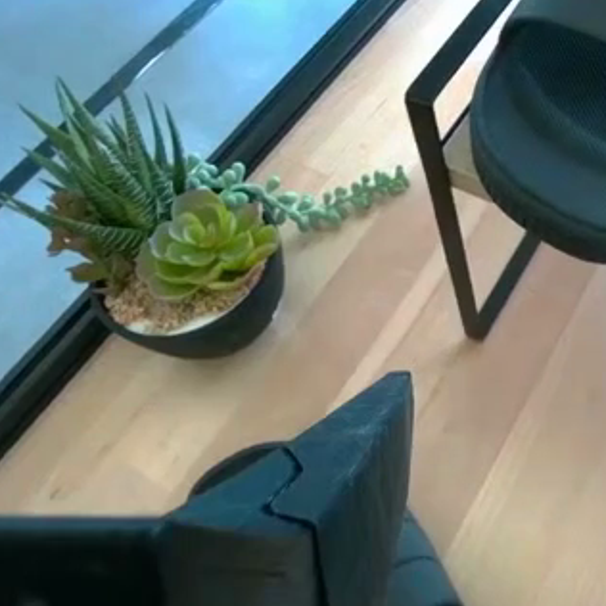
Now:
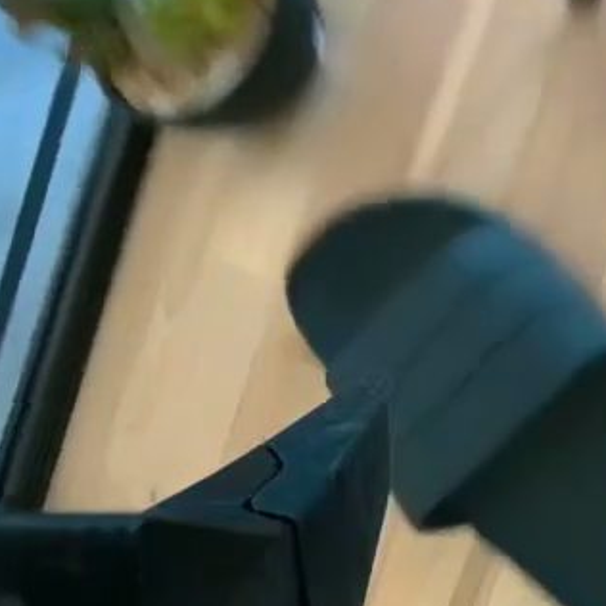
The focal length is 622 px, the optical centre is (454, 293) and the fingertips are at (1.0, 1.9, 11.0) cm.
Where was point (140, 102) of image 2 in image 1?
[122, 318]
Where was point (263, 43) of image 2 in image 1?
[236, 304]
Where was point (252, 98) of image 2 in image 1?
[216, 340]
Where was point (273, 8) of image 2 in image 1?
[254, 285]
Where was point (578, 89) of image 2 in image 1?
[458, 397]
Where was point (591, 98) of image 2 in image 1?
[467, 405]
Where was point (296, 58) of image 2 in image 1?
[255, 321]
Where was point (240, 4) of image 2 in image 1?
[233, 277]
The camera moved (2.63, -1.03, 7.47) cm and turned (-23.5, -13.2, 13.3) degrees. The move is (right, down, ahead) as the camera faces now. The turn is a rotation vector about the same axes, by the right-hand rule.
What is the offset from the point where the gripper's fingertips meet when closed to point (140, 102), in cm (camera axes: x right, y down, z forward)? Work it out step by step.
Same point in image 1: (122, 318)
Lens distortion: small
With the camera's turn undone = (122, 318) rotated by (23.5, 13.2, -13.3) degrees = (263, 122)
Disparity in x = 263 - 140 = 123 px
Pixels from centre = 263 - 454 = -191 px
Depth = (focal length · move right - pixels from centre · move ahead) / disparity = (622 · 2.63 - (-191) · 7.47) / 123 = (1635.86 - (-1426.77)) / 123 = 3062.63 / 123 = 24.9 cm
Right of the camera = (x - centre x) · depth / focal length = (140 - 454) · 24.9 / 622 = -12.6 cm
Down from the camera = (y - centre y) · depth / focal length = (102 - 293) · 24.9 / 622 = -7.6 cm
From the fingertips = (right, down, depth) - fingertips = (-12.6, -7.6, 24.9) - (1.0, 1.9, 11.0) = (-13.6, -9.5, 13.9) cm
Between the fingers? no
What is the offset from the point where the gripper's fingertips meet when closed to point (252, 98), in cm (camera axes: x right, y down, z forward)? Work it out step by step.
Same point in image 1: (216, 340)
Lens distortion: small
With the camera's turn undone = (216, 340) rotated by (23.5, 13.2, -13.3) degrees = (351, 121)
Disparity in x = 351 - 252 = 99 px
Pixels from centre = 351 - 454 = -103 px
Depth = (focal length · move right - pixels from centre · move ahead) / disparity = (622 · 2.63 - (-103) · 7.47) / 99 = (1635.86 - (-769.41)) / 99 = 2405.27 / 99 = 24.3 cm
Right of the camera = (x - centre x) · depth / focal length = (252 - 454) · 24.3 / 622 = -7.9 cm
Down from the camera = (y - centre y) · depth / focal length = (98 - 293) · 24.3 / 622 = -7.6 cm
From the fingertips = (right, down, depth) - fingertips = (-7.9, -7.6, 24.3) - (1.0, 1.9, 11.0) = (-8.9, -9.5, 13.3) cm
Between the fingers? no
